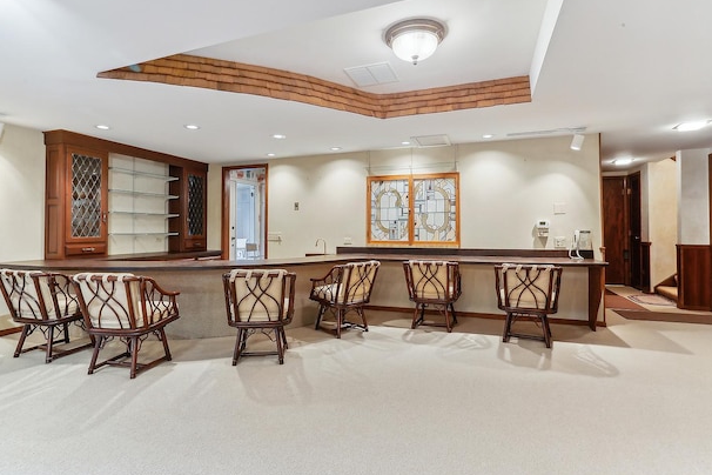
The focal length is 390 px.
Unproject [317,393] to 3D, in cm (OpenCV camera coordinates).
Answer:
(-27, 109, 273)

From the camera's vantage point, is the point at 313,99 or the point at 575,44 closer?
the point at 575,44

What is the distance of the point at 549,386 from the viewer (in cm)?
287

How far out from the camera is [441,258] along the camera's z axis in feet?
16.2

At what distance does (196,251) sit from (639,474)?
628 cm

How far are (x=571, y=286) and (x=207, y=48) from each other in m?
4.70

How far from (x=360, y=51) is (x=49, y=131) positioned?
400 cm

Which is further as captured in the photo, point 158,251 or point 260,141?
point 158,251

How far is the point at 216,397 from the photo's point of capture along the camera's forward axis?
2.65 m

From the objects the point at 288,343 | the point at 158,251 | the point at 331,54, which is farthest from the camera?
the point at 158,251

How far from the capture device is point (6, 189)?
427cm

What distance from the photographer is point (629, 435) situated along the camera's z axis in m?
2.19

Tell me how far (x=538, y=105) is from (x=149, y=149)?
5.11m

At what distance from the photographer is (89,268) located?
12.3ft

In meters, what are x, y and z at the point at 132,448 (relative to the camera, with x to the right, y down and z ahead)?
(-1.18, 1.11, 2.04)

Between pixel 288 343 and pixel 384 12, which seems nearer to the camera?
pixel 384 12

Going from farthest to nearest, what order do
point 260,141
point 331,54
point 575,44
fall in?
point 260,141, point 331,54, point 575,44

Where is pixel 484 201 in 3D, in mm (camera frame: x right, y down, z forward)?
(1737, -486, 5238)

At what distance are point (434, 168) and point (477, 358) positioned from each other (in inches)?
112

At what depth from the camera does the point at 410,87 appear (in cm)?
376

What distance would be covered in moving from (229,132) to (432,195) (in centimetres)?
282

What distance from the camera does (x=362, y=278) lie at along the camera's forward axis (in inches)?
162

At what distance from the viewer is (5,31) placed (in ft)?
7.45
